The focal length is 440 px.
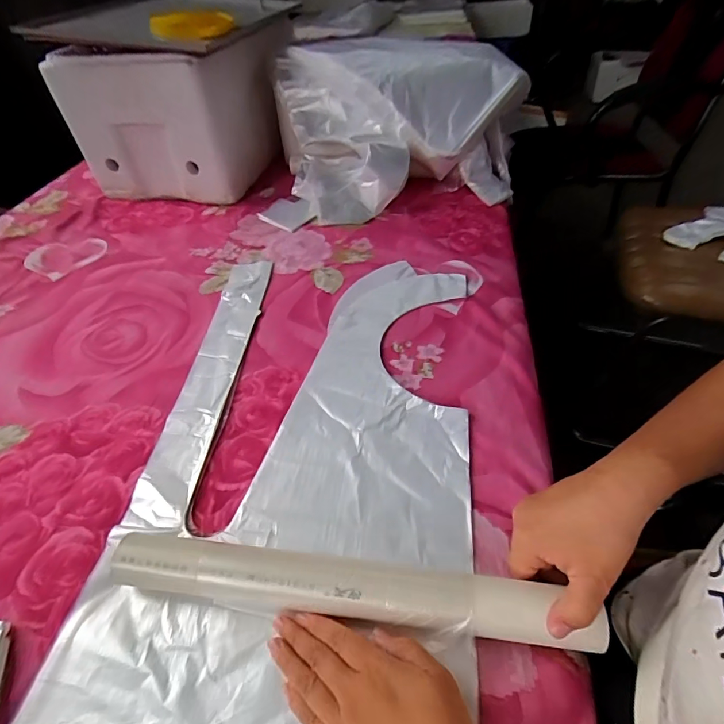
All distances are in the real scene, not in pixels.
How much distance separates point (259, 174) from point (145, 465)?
62.3 centimetres

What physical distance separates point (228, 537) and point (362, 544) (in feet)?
0.378

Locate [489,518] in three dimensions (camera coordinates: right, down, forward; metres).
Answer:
(0.111, 0.137, 0.382)

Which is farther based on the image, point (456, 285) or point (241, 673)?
point (456, 285)

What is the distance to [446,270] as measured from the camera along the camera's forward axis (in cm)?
63.8

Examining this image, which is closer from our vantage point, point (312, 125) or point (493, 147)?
point (312, 125)

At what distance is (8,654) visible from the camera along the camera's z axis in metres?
0.322

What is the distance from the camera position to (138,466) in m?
0.431

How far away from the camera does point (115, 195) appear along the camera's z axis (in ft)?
2.653

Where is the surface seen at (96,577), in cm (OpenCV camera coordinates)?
(-21.7, 17.6, 35.7)

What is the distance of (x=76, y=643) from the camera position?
1.067 feet

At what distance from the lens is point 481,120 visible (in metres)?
0.751

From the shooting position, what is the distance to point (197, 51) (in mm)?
621

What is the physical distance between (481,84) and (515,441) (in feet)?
2.093

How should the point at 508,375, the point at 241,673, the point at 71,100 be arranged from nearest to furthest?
1. the point at 241,673
2. the point at 508,375
3. the point at 71,100

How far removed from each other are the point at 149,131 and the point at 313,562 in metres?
0.711

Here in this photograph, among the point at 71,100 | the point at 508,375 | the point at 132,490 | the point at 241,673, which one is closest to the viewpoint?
the point at 241,673

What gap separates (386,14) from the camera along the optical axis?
2282 millimetres

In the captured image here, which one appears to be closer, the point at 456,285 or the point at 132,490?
the point at 132,490

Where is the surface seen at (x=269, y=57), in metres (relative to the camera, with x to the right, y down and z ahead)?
(-0.161, -0.530, 0.759)

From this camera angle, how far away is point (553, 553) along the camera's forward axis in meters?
0.298

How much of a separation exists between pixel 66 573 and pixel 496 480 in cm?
37.8

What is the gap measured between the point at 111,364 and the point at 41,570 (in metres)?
0.243
